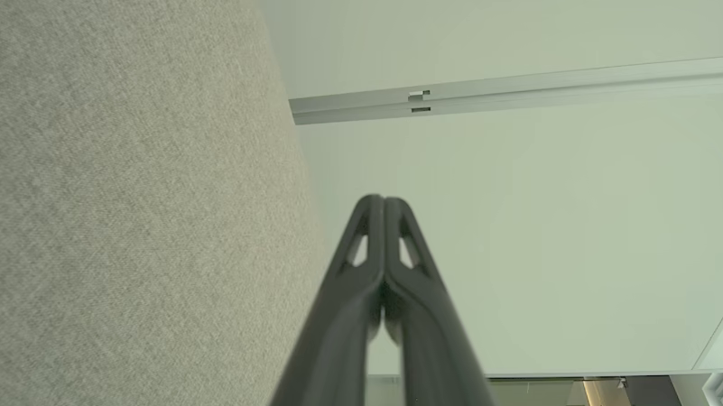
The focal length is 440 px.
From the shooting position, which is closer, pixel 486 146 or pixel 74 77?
pixel 74 77

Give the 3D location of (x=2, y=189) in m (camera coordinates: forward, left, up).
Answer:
(0.127, 0.106, 0.004)

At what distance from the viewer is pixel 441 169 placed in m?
0.833

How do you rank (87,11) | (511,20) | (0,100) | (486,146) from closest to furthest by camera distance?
(0,100) < (87,11) < (511,20) < (486,146)

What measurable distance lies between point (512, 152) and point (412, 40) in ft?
0.928

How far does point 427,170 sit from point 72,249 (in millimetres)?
725

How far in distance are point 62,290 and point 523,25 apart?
0.670m

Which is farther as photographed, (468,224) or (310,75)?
(468,224)

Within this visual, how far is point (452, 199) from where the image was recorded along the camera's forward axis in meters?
0.879

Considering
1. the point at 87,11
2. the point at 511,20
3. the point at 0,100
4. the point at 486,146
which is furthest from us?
the point at 486,146

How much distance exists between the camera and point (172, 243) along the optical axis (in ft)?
0.663

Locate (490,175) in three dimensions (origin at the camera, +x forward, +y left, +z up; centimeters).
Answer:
(83.4, -24.7, 5.3)

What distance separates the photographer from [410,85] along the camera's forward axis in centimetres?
71.9

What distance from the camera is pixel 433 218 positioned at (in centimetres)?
90.7

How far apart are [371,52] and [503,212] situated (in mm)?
426

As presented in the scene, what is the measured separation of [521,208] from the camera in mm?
878

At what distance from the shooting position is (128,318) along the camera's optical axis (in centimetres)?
17.7

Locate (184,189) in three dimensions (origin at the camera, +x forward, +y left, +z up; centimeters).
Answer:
(21.2, 8.5, 0.7)

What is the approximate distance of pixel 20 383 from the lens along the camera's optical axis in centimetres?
13.4

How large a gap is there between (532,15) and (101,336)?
66.7 cm

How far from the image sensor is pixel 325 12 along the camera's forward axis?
0.653 m

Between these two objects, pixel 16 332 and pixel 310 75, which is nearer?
pixel 16 332
